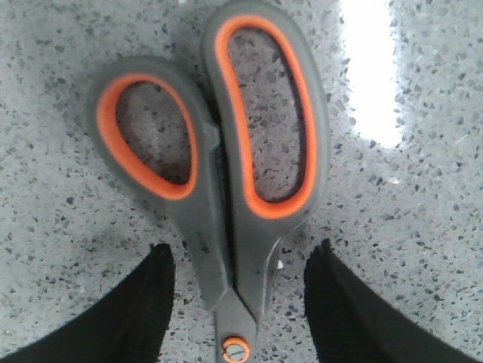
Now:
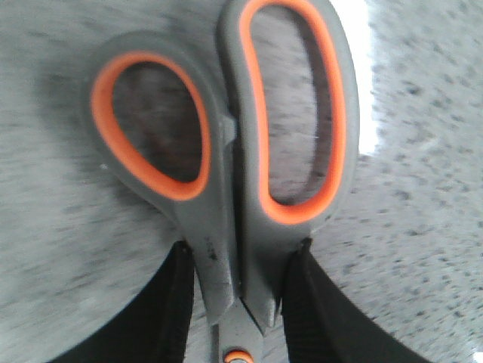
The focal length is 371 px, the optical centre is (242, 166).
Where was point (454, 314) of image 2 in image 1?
[434, 297]
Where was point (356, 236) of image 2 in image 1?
[333, 222]
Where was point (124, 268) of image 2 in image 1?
[113, 258]
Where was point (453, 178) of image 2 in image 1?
[425, 163]
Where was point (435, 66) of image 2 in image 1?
[402, 54]
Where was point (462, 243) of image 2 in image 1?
[437, 226]
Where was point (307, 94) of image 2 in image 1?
[279, 86]
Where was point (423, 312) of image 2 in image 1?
[403, 296]
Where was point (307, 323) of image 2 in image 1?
on the gripper
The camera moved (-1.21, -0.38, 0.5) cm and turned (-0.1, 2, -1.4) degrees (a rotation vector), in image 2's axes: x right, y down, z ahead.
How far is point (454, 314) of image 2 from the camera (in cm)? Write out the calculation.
In image 1: (434, 297)
Lens distortion: small
With the camera's turn undone = (434, 297) rotated by (0.1, -2, 1.4) degrees = (415, 298)
Parallax in x = 415 - 454 = -39 px
Pixels from centre = 415 - 242 = 173 px
Depth = (focal length · move right - pixels from centre · move ahead) / parallax = (371 · (-1.21) - 173 · 0.5) / (-39) = (-448.91 - 86.5) / (-39) = -535.41 / (-39) = 13.7 cm
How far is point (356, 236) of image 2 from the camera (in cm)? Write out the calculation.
In image 1: (333, 222)
Lens distortion: small
With the camera's turn undone = (333, 222) rotated by (0.1, -2, 1.4) degrees = (318, 223)
Parallax in x = 318 - 356 = -38 px
Pixels from centre = 318 - 242 = 76 px
Depth = (focal length · move right - pixels from centre · move ahead) / parallax = (371 · (-1.21) - 76 · 0.5) / (-38) = (-448.91 - 38) / (-38) = -486.91 / (-38) = 12.8 cm
